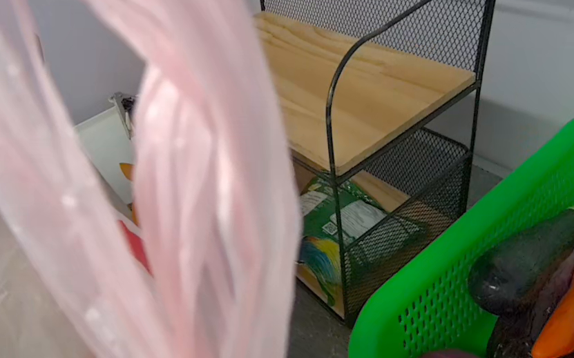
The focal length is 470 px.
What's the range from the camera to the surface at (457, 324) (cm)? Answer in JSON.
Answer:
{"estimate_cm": 38.2}
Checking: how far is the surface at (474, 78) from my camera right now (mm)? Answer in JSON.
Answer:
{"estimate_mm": 389}
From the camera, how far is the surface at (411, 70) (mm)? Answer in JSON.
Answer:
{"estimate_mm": 406}
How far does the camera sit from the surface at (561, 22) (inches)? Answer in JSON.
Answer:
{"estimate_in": 18.5}
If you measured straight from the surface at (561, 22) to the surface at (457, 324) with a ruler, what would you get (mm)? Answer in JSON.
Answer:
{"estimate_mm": 286}
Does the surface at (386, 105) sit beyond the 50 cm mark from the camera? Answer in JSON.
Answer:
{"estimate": false}
